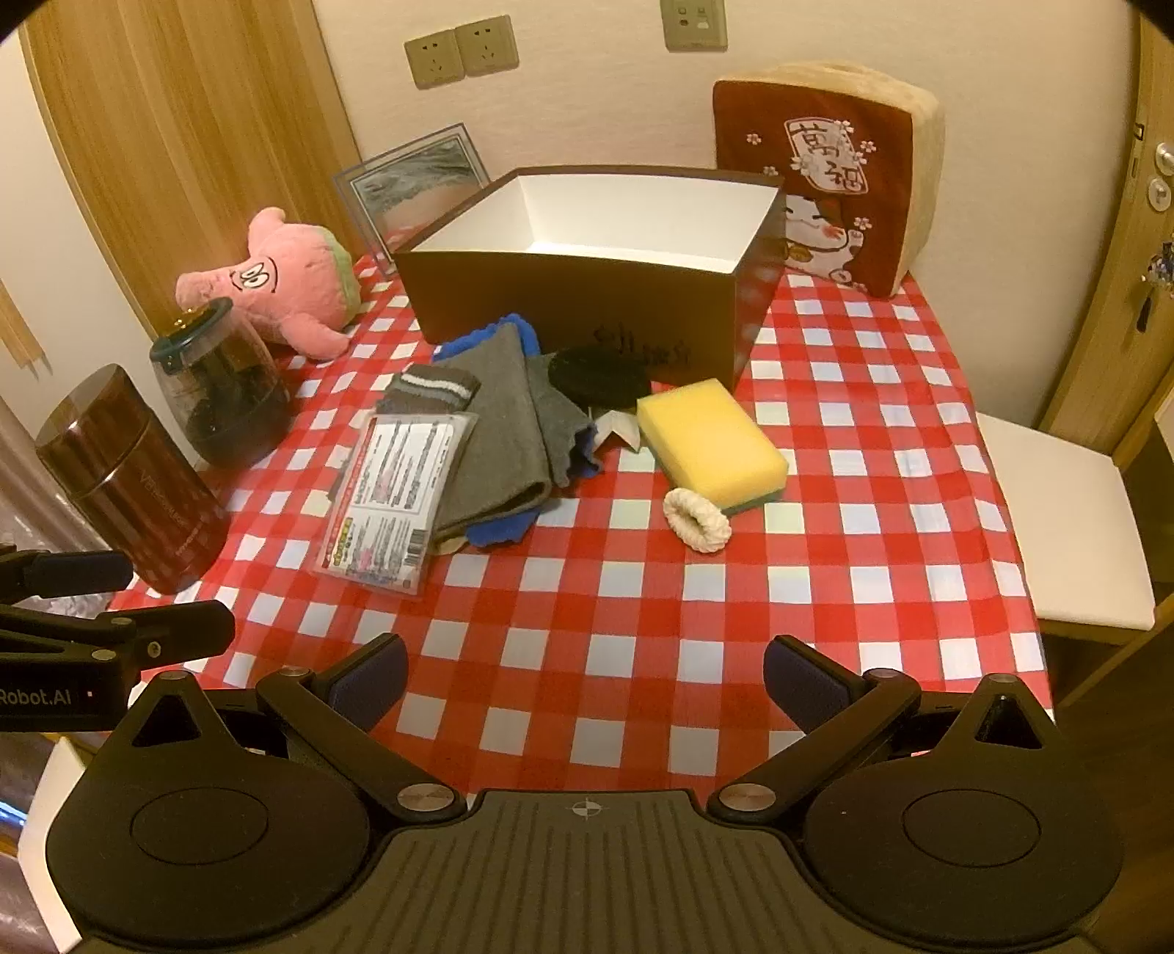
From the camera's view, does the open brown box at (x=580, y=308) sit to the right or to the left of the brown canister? Right
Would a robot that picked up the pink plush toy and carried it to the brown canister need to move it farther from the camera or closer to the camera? Closer
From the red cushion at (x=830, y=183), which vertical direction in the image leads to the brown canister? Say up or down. Down
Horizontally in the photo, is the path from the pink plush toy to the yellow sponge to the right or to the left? Right
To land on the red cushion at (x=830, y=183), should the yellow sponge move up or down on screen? Up
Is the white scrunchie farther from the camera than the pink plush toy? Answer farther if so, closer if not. Closer
